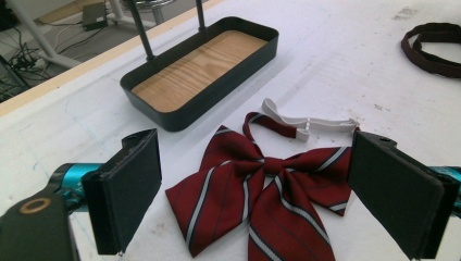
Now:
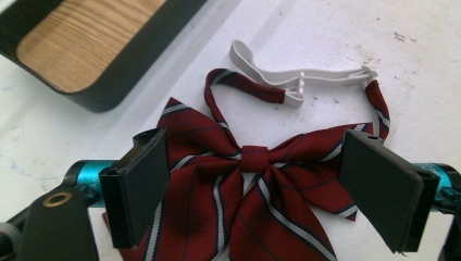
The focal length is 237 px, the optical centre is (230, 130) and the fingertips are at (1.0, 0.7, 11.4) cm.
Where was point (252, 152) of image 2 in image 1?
[272, 159]
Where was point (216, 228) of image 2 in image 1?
[243, 206]
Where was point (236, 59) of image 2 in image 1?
[266, 108]
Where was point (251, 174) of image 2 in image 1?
[270, 177]
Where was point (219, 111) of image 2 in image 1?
[251, 135]
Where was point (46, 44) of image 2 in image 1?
[147, 90]
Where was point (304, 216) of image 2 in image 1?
[307, 206]
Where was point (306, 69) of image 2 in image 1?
[312, 117]
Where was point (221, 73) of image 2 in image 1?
[255, 115]
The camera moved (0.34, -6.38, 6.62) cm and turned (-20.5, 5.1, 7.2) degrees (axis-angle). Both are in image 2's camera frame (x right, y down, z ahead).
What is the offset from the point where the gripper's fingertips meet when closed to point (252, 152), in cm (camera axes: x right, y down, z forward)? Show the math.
Match in image 1: (272, 159)
Lens distortion: small
Without the rotation = (272, 159) rotated by (20.5, -5.1, -7.2) degrees = (249, 69)
Shift in y = 69 - 152 = -83 px
Pixels from centre = 69 - 130 = -61 px
Depth = (focal length * move down - pixels from centre * move ahead) / shift = (237 * (-6.38) - (-61) * 6.62) / (-83) = (-1512.06 - (-403.82)) / (-83) = -1108.24 / (-83) = 13.4 cm
Right of the camera = (x - centre x) * depth / focal length = (252 - 230) * 13.4 / 237 = 1.2 cm
Down from the camera = (y - centre y) * depth / focal length = (152 - 130) * 13.4 / 237 = 1.2 cm
Offset = (right, down, depth) - fingertips = (1.2, 1.2, 13.4) - (1.0, 0.7, 11.4) = (0.2, 0.5, 2.0) cm
Would closing now pinch that exact spot? no
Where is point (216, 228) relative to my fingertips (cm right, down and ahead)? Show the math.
Match in image 1: (243, 206)
Lens distortion: small
Without the rotation = (243, 206) rotated by (20.5, -5.1, -7.2) degrees = (225, 118)
Shift in y = 118 - 228 = -110 px
Pixels from centre = 118 - 130 = -12 px
Depth = (focal length * move down - pixels from centre * move ahead) / shift = (237 * (-6.38) - (-12) * 6.62) / (-110) = (-1512.06 - (-79.44)) / (-110) = -1432.62 / (-110) = 13.0 cm
Right of the camera = (x - centre x) * depth / focal length = (216 - 230) * 13.0 / 237 = -0.8 cm
Down from the camera = (y - centre y) * depth / focal length = (228 - 130) * 13.0 / 237 = 5.4 cm
Offset = (right, down, depth) - fingertips = (-0.8, 5.4, 13.0) - (1.0, 0.7, 11.4) = (-1.8, 4.7, 1.6) cm
Would closing now pinch that exact spot? no
